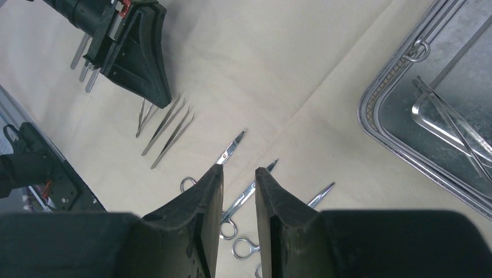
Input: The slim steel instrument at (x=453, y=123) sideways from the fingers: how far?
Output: 0.203 m right.
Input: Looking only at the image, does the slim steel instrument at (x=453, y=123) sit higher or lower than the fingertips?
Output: Higher.
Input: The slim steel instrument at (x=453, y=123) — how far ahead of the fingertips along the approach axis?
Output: 0.082 m.
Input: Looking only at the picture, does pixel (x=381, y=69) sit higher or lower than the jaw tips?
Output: Higher.
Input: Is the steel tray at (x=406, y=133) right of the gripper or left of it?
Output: Right.
